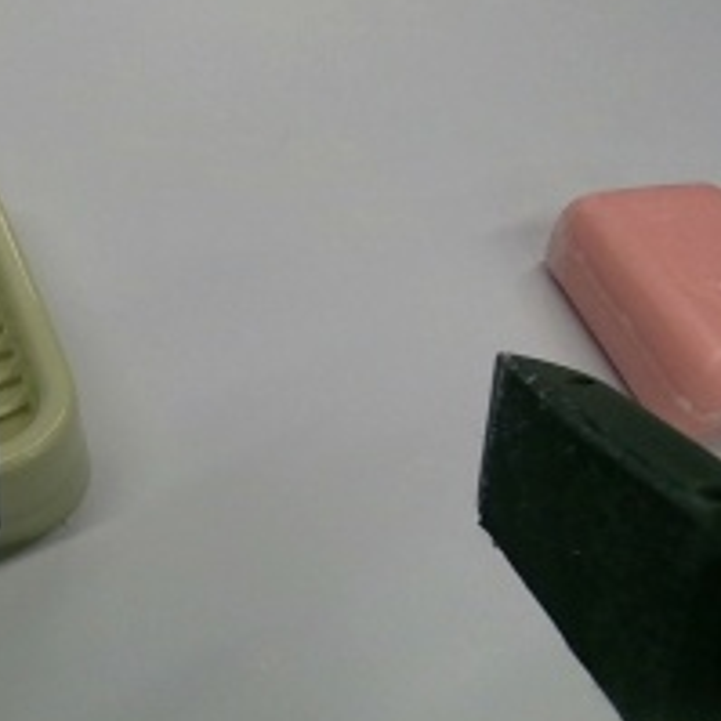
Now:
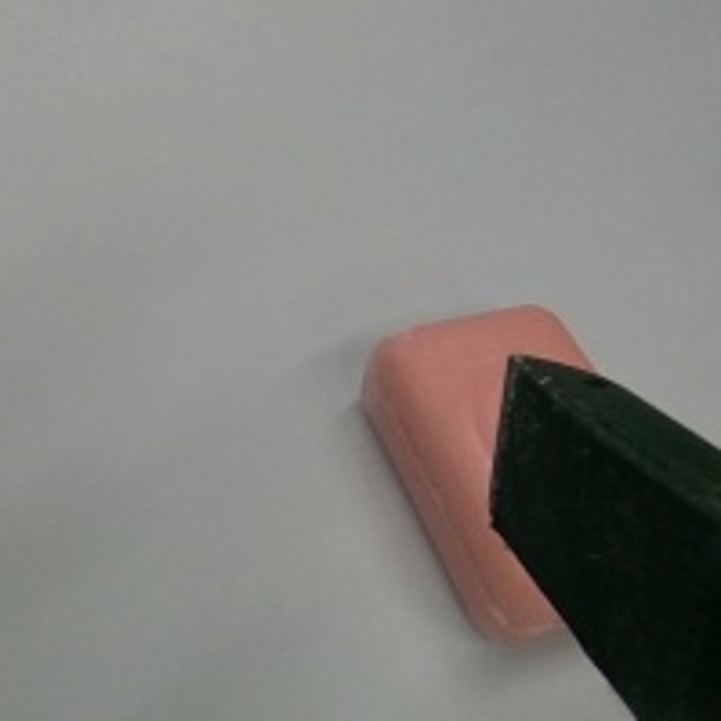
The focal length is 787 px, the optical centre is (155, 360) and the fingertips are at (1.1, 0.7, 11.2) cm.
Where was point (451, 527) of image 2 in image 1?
[639, 342]
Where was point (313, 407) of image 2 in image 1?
[499, 269]
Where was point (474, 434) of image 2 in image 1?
[660, 273]
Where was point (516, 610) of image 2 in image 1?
[702, 394]
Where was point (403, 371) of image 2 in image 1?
[592, 224]
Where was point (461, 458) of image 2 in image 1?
[651, 289]
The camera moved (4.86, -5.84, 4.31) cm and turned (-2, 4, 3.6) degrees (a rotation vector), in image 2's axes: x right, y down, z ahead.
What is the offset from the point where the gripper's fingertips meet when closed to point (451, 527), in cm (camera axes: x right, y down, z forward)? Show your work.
Same point in image 1: (639, 342)
Lens distortion: small
With the camera's turn undone = (639, 342) rotated by (2, -4, -3.6) degrees = (564, 288)
Parallax in y = 288 - 527 = -239 px
Pixels from centre = 288 - 360 = -72 px
Depth = (focal length * move down - pixels from centre * move ahead) / parallax = (787 * (-5.84) - (-72) * 4.31) / (-239) = (-4596.08 - (-310.32)) / (-239) = -4285.76 / (-239) = 17.9 cm
Right of the camera = (x - centre x) * depth / focal length = (451 - 155) * 17.9 / 787 = 6.7 cm
Down from the camera = (y - centre y) * depth / focal length = (527 - 360) * 17.9 / 787 = 3.8 cm
Offset = (right, down, depth) - fingertips = (6.7, 3.8, 17.9) - (1.1, 0.7, 11.2) = (5.6, 3.1, 6.7) cm
Would closing now pinch that exact spot? no
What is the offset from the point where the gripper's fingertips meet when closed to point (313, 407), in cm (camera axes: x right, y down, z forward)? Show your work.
Same point in image 1: (499, 269)
Lens distortion: small
With the camera's turn undone = (499, 269) rotated by (2, -4, -3.6) degrees = (430, 225)
Parallax in y = 225 - 407 = -182 px
Pixels from centre = 225 - 360 = -135 px
Depth = (focal length * move down - pixels from centre * move ahead) / parallax = (787 * (-5.84) - (-135) * 4.31) / (-182) = (-4596.08 - (-581.85)) / (-182) = -4014.23 / (-182) = 22.1 cm
Right of the camera = (x - centre x) * depth / focal length = (313 - 155) * 22.1 / 787 = 4.4 cm
Down from the camera = (y - centre y) * depth / focal length = (407 - 360) * 22.1 / 787 = 1.3 cm
Offset = (right, down, depth) - fingertips = (4.4, 1.3, 22.1) - (1.1, 0.7, 11.2) = (3.3, 0.6, 10.9) cm
Would closing now pinch that exact spot? no
